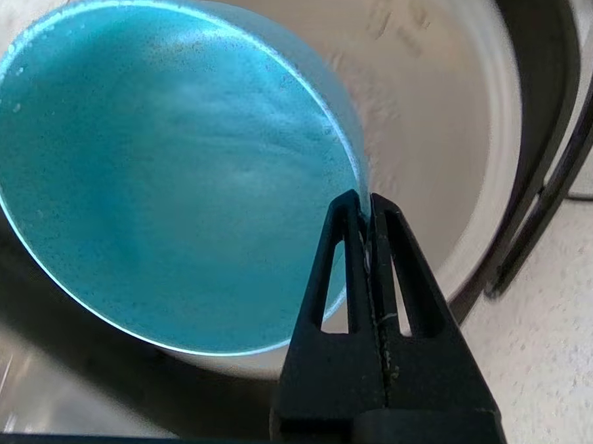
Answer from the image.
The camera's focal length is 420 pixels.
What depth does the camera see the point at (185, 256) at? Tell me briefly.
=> Close to 18.2 centimetres.
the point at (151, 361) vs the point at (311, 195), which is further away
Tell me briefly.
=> The point at (151, 361) is further away.
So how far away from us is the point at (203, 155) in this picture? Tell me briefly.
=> The camera is 17.5 centimetres from the point at (203, 155).
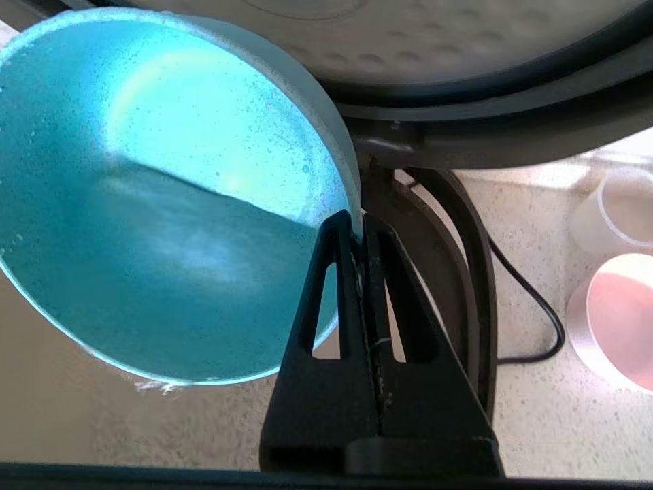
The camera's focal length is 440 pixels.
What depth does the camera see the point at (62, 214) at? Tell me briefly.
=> Close to 16.5 centimetres.
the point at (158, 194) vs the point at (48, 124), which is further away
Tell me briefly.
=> The point at (158, 194) is further away.
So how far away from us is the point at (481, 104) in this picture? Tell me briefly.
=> The camera is 21.1 centimetres from the point at (481, 104).
